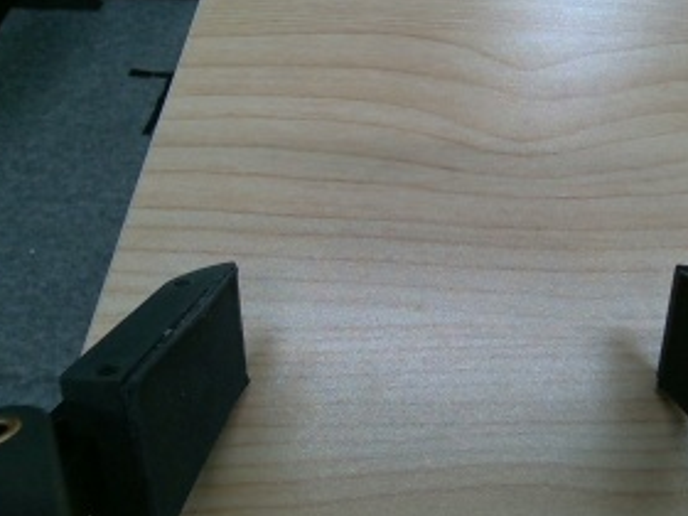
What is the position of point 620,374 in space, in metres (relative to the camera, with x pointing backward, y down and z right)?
(-0.096, 0.022, 0.053)

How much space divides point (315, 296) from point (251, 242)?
2.0cm

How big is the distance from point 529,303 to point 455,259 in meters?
0.018

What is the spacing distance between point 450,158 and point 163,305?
0.245ft

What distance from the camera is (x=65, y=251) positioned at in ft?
2.872

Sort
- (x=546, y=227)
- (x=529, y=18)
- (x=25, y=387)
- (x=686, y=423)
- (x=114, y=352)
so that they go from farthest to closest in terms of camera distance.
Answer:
1. (x=25, y=387)
2. (x=529, y=18)
3. (x=546, y=227)
4. (x=686, y=423)
5. (x=114, y=352)

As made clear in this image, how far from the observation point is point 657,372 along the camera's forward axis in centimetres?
9.5

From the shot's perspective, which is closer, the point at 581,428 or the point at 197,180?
the point at 581,428

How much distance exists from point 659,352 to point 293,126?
0.097 meters

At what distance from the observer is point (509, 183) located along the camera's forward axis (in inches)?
4.72

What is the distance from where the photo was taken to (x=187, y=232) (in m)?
0.122

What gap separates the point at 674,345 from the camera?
8.0 centimetres

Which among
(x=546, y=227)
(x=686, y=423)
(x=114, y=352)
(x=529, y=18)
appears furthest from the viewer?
(x=529, y=18)

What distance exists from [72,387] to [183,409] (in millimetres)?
14

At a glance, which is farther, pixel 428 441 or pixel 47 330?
pixel 47 330

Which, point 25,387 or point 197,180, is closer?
point 197,180

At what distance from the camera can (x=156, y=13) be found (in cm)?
112.4

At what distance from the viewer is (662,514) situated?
8.4 centimetres

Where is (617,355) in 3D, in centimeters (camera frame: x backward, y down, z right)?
(-9.8, 1.9, 5.3)

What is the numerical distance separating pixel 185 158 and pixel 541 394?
9.6 cm

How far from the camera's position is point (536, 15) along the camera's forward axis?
146 millimetres

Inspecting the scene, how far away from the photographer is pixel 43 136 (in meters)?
0.990

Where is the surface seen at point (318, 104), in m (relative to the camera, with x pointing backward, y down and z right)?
(-0.137, -0.039, -0.006)
